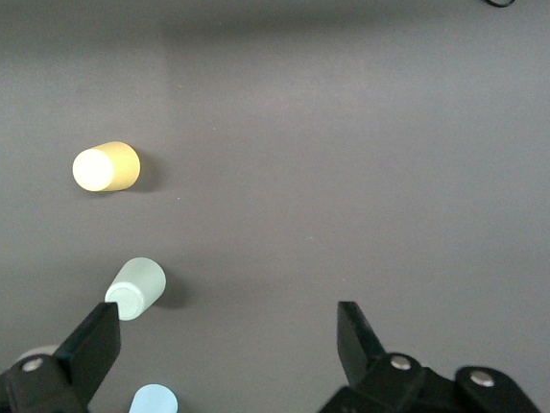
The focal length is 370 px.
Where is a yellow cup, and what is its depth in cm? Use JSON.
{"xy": [107, 167], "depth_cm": 49.6}
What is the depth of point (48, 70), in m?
0.56
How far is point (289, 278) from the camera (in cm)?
59.4
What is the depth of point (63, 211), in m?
0.59
